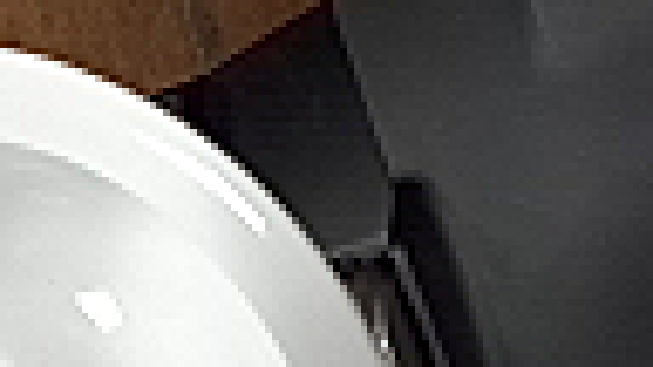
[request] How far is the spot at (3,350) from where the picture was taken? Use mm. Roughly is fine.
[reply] 170 mm
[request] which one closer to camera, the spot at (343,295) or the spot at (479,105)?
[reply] the spot at (343,295)
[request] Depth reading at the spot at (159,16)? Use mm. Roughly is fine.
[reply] 922 mm
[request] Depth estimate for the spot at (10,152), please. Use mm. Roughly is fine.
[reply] 149 mm
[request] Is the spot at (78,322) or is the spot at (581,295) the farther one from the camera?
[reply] the spot at (581,295)
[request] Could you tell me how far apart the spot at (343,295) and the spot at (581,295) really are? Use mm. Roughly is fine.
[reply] 354 mm
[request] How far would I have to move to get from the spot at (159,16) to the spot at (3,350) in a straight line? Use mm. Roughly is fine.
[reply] 828 mm
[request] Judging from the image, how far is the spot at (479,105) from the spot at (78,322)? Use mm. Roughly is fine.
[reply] 369 mm
